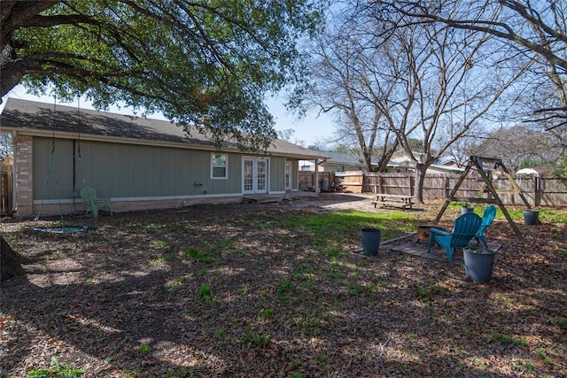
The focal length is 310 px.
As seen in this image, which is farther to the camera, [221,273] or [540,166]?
[540,166]

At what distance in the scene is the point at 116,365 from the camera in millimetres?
2516

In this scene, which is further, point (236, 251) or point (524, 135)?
point (524, 135)

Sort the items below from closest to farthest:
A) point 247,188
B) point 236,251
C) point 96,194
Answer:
point 236,251, point 96,194, point 247,188

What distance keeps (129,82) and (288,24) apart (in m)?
5.48

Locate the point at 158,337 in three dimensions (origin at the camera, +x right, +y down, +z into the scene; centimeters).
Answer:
(-120, 142, 293)

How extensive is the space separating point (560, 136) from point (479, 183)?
3800mm

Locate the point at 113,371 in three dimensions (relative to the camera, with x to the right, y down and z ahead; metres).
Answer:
(-1.35, 1.45, 2.44)

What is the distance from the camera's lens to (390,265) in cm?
520

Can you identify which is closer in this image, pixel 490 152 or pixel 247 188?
pixel 247 188

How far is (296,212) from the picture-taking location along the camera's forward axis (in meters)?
11.3

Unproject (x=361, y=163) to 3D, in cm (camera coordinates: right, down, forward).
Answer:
(801, -265, 3162)

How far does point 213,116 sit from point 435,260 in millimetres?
6094

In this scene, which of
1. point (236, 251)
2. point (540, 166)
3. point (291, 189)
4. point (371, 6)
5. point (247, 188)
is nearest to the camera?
point (371, 6)

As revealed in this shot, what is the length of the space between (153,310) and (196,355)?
3.50 ft

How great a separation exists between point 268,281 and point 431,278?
2.44 metres

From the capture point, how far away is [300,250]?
6.07m

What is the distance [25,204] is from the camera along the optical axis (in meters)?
8.70

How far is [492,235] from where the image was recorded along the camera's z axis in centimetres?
747

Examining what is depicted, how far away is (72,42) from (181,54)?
5.45 meters

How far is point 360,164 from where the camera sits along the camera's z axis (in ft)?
106

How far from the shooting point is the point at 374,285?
429 centimetres

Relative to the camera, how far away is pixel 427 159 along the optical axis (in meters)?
14.3
